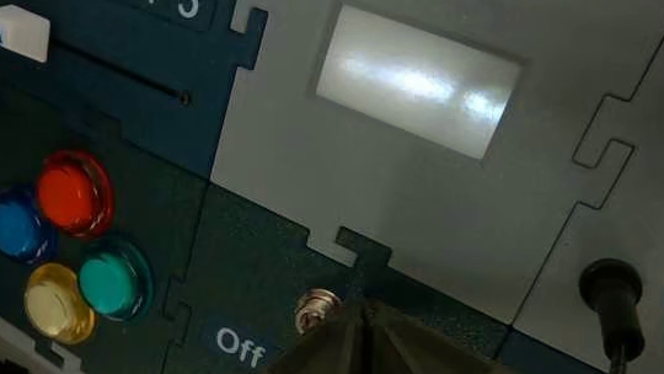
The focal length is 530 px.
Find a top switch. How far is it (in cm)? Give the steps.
Position in the image: (15, 27)
Opposite edges: (9, 50), (25, 10)
Apparent span = sqrt((25 - 9)^2 + (50 - 10)^2) = 43 px
Real span: about 1.4 cm
Depth = focal length * real span / apparent span = 530 * 1.4 / 43 = 17.3 cm
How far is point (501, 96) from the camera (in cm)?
12.7
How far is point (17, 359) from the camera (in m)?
0.362
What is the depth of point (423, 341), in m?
0.106
